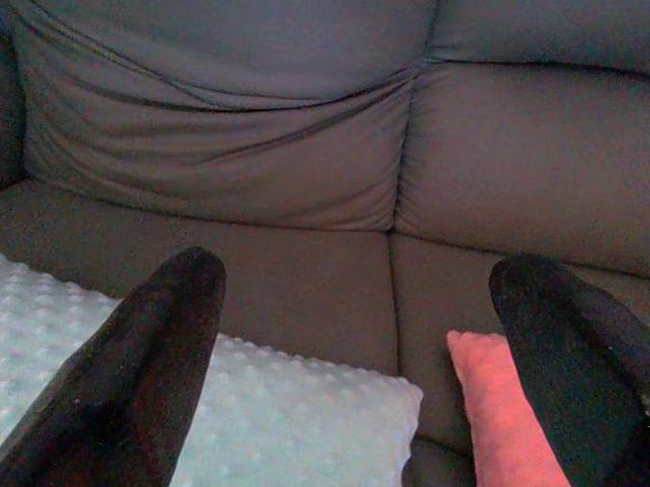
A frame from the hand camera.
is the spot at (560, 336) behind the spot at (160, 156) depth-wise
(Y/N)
N
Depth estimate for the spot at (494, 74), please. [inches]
20.6 inches
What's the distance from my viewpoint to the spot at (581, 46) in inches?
19.6 inches
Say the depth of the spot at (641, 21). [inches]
18.5 inches
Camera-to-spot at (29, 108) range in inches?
20.3 inches
